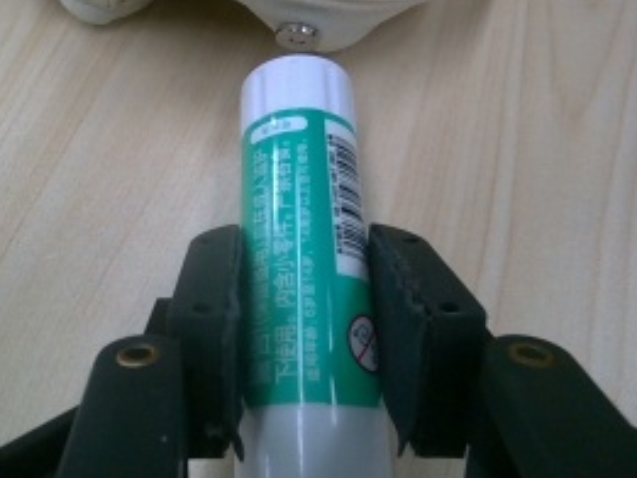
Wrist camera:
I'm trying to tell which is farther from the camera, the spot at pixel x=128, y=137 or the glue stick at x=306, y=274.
The spot at pixel x=128, y=137
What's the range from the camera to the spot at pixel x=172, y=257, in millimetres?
121 millimetres
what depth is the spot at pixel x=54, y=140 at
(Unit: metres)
0.132 metres
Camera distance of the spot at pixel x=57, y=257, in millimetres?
119 millimetres
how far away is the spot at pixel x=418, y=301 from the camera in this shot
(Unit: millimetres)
79 millimetres
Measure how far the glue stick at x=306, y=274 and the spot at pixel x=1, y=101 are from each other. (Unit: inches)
4.2 inches
